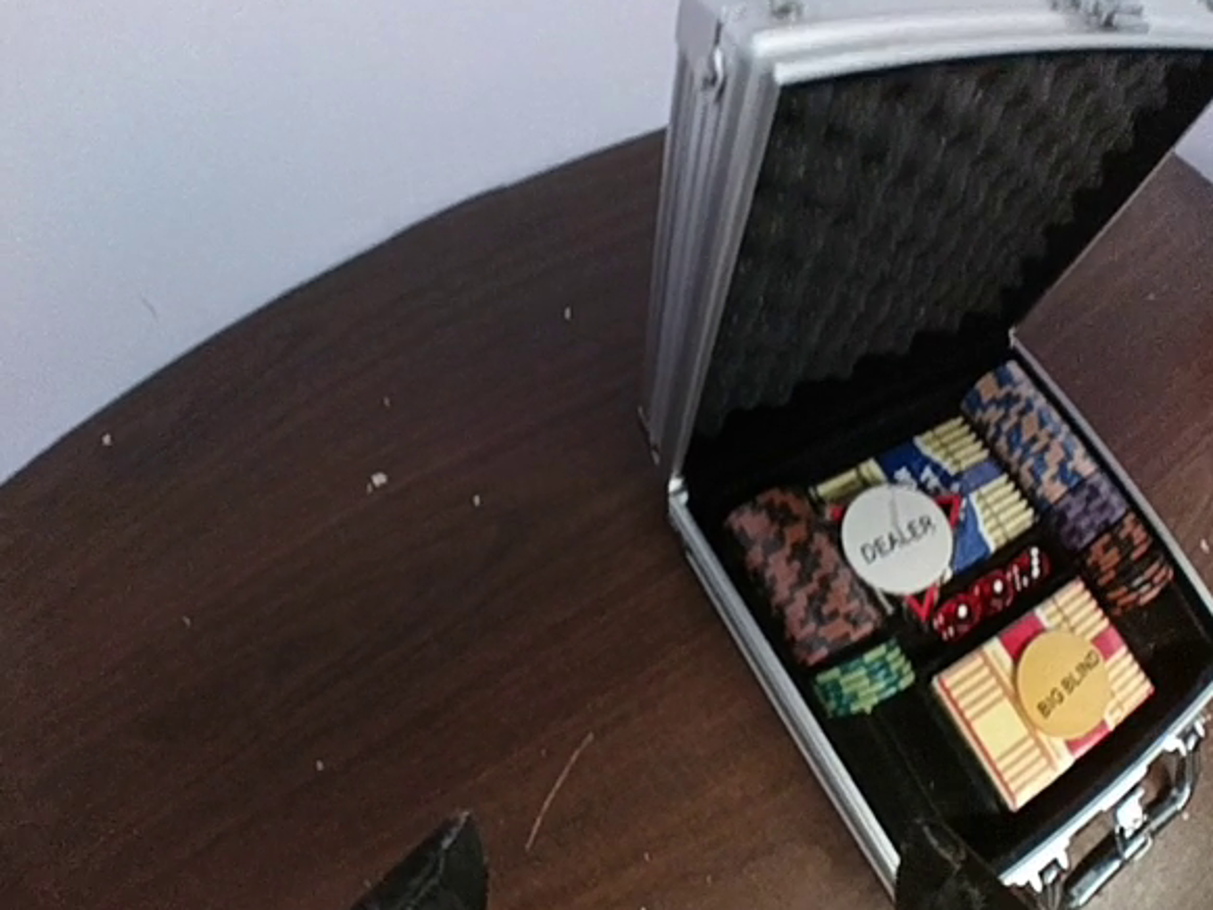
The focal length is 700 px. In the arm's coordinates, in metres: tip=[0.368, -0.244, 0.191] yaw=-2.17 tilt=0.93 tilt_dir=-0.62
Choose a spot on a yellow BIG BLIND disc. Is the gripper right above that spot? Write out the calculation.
Yellow BIG BLIND disc: at (1063, 686)
Where the gripper would land: (679, 857)
Offset right in the picture: about 0.157 m
Offset up in the picture: about 0.058 m
Picture right, in the arm's axes = (cos(yaw), sin(yaw)) = (cos(-2.17), sin(-2.17)) = (-0.564, -0.826)
Picture up, in the arm's axes = (-sin(yaw), cos(yaw)) = (0.826, -0.564)
Move = offset right * picture right + offset up * picture up = 0.157 * (-0.564, -0.826) + 0.058 * (0.826, -0.564) = (-0.041, -0.162) m
New position = tip + move = (0.368, -0.244) + (-0.041, -0.162) = (0.327, -0.406) m
Length of the move = sqrt((-0.041)^2 + (-0.162)^2) = 0.167 m
Lined up (within 0.02 m)? 0.167 >= 0.02, so no
